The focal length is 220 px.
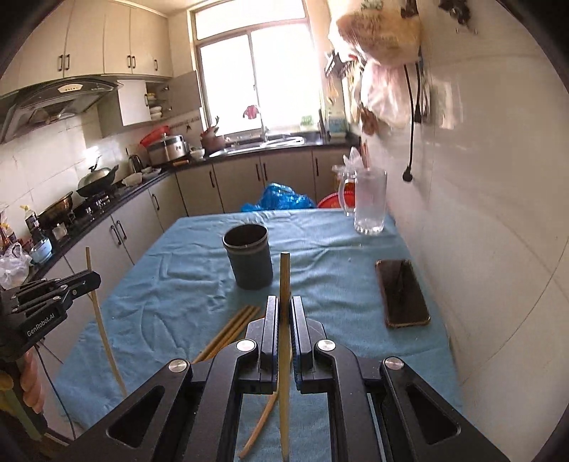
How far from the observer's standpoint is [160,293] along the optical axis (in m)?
0.422

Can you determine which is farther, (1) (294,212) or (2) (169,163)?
(2) (169,163)

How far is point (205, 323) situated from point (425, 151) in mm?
706

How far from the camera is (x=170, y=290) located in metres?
0.426

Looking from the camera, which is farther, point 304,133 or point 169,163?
point 304,133

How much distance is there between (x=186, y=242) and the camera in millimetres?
592

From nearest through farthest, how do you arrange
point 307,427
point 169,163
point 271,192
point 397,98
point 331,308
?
point 307,427 → point 331,308 → point 397,98 → point 271,192 → point 169,163

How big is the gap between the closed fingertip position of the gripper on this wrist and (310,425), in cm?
19.3

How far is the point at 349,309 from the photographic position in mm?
342

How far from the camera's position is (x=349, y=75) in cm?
108.2

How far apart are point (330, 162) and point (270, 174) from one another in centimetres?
43.2

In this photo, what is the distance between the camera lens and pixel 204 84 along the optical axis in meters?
1.645

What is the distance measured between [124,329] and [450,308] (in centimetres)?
74.9

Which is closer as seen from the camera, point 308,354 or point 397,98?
point 308,354

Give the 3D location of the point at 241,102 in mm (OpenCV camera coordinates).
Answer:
(-371, -1384, 1764)

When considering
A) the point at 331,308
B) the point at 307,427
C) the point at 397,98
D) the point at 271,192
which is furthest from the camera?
the point at 271,192

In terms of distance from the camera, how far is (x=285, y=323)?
11.4 centimetres

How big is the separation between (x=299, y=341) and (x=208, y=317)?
0.324 m

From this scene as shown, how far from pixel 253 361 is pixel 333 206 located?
3.293 feet

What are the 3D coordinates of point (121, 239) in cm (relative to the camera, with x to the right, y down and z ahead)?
(-93.6, -3.7, 104.5)

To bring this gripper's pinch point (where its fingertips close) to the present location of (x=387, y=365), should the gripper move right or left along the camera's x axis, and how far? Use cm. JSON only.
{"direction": "right", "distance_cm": 3.4}

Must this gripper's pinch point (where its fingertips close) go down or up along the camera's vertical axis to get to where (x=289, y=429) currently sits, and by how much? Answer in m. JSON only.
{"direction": "down", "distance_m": 0.183}

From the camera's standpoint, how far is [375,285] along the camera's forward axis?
37.6 cm

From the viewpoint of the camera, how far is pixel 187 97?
1.655 m

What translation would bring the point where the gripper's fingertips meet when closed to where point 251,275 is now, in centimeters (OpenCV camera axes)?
(-5.2, 1.8, 26.1)

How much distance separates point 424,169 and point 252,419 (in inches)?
28.14

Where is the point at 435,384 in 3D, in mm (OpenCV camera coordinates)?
(212, 189, 195)
